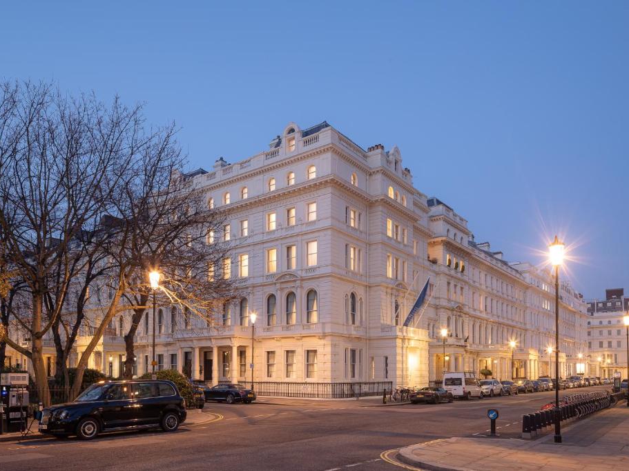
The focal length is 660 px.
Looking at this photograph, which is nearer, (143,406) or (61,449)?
(61,449)

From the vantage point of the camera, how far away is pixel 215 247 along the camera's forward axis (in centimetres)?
3931

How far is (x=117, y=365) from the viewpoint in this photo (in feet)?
226

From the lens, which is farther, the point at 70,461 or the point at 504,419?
the point at 504,419

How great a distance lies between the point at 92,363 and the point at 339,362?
1301 inches

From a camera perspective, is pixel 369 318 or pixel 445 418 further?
pixel 369 318

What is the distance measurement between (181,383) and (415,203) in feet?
128

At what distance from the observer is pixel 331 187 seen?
166 ft

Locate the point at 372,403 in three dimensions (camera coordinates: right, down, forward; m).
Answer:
(3.74, 10.88, 42.82)

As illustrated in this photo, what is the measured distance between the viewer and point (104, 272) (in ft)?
121

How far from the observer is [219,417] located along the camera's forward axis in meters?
29.7

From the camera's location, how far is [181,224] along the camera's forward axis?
97.1ft

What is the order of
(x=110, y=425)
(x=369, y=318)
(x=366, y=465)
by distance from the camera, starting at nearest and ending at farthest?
(x=366, y=465) < (x=110, y=425) < (x=369, y=318)

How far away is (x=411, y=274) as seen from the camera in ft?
201

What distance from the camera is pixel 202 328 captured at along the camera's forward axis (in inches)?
2159

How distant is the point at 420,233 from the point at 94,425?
4893 cm

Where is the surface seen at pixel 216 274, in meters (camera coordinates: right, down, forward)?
(-6.69, 2.69, 45.11)

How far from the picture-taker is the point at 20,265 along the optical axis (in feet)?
85.0

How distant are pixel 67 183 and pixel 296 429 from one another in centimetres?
1333

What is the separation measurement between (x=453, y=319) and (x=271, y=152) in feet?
100

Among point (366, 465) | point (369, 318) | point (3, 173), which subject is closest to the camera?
point (366, 465)

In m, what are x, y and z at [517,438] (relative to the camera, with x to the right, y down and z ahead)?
(6.41, 6.41, 21.04)

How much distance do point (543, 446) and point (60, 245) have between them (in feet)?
61.5
